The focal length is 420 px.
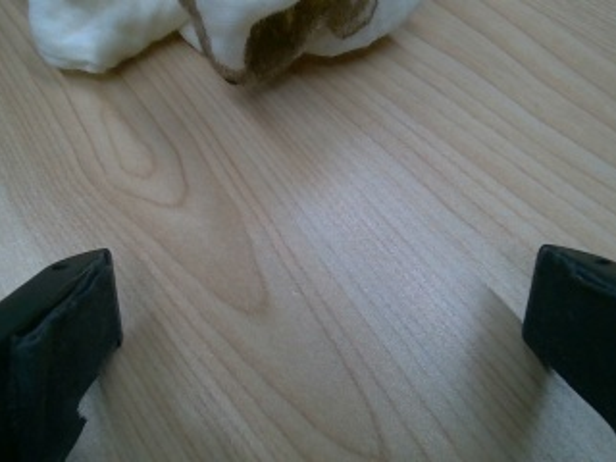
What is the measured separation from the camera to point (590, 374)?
0.072 meters

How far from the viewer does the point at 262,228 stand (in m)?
0.107

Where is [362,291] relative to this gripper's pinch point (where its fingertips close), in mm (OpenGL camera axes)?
(11, -8, 12)

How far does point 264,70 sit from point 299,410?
88 mm

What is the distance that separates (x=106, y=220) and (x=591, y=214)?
12.7cm

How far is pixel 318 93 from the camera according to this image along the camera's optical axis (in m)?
0.130

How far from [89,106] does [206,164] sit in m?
0.044

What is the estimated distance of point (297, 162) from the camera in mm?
117

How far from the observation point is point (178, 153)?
11.7 cm

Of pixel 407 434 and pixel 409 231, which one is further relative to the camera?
pixel 409 231

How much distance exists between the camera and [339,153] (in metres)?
0.119

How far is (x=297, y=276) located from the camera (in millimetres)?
102

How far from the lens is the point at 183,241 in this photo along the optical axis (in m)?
0.104

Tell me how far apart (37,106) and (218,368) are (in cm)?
9.9

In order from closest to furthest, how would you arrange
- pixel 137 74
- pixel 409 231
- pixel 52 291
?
1. pixel 52 291
2. pixel 409 231
3. pixel 137 74

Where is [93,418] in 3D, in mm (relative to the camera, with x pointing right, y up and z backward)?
(-45, -39, -85)

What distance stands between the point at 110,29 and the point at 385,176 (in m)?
0.092

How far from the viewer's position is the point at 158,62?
0.133 meters

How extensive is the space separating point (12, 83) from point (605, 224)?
0.583 feet

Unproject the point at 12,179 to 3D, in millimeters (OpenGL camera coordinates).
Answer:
(-82, 14, -110)

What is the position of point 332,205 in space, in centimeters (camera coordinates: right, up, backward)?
(0.6, 0.7, -11.2)

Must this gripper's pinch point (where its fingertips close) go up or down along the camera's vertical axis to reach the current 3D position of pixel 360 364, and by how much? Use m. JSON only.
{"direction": "down", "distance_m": 0.023}

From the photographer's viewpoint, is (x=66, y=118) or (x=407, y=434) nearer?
(x=407, y=434)

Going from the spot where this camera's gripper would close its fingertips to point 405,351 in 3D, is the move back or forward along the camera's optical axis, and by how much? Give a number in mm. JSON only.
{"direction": "back", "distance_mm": 18}

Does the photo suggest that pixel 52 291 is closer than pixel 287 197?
Yes

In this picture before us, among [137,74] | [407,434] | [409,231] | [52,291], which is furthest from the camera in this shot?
[137,74]

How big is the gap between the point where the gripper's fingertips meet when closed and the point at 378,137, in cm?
4.0
